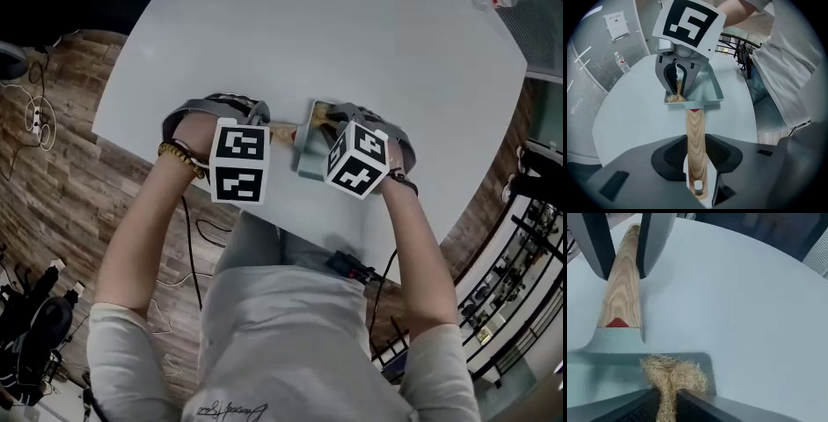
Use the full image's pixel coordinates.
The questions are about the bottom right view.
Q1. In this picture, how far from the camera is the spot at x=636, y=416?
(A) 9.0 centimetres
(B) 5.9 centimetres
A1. B

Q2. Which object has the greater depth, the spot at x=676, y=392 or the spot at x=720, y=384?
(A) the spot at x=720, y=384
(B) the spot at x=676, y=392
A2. A

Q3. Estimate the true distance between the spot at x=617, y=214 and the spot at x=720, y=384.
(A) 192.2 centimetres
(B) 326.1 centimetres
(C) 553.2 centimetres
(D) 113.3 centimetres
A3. B

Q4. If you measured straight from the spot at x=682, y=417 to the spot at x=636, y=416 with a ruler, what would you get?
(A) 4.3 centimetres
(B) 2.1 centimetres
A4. A

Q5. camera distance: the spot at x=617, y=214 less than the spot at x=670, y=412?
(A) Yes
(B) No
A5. B

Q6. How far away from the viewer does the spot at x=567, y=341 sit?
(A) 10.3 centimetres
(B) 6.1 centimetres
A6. A

